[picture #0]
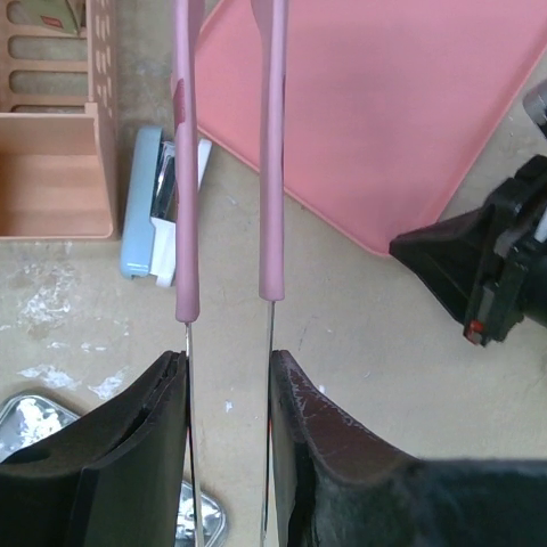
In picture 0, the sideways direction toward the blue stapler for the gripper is left.
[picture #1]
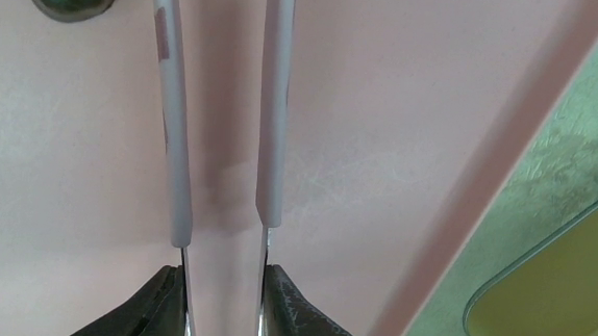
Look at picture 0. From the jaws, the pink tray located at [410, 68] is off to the right as seen in the photo.
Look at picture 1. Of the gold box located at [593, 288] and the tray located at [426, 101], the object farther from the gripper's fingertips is the gold box.
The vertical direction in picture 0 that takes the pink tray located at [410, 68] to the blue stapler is down.
